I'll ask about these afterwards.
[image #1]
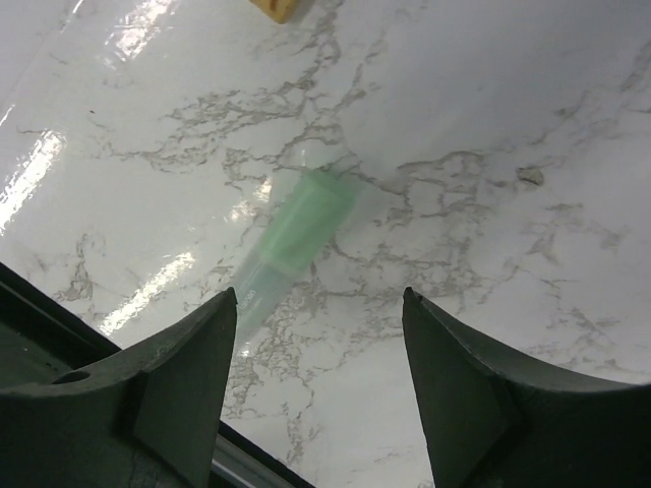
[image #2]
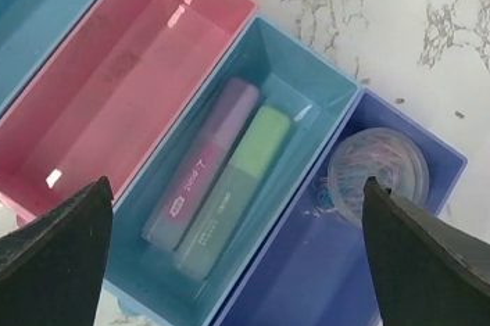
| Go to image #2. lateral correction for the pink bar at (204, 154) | Left |
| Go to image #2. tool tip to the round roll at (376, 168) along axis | 11 centimetres |
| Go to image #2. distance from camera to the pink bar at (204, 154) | 34 centimetres |
